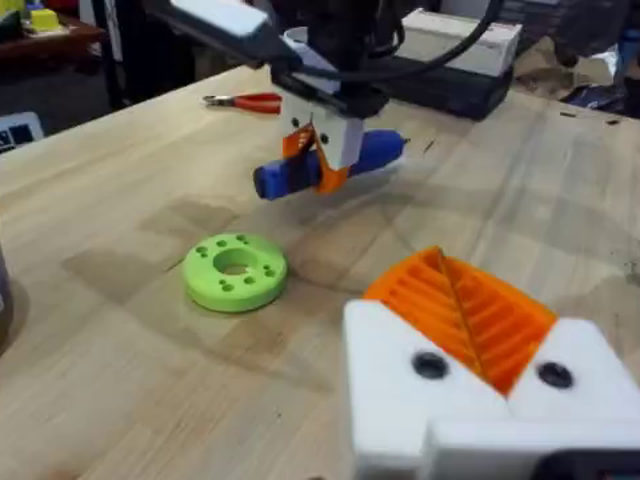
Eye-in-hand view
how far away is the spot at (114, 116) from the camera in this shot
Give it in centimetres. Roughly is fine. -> Looks like 71 cm.
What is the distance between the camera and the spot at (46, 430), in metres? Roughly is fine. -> 0.30 m from the camera.
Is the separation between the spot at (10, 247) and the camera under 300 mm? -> No
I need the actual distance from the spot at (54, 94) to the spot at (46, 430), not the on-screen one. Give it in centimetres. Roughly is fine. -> Roughly 344 cm.
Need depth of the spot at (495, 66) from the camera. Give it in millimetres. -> Maybe 765 mm.
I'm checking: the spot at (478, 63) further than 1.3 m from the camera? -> No
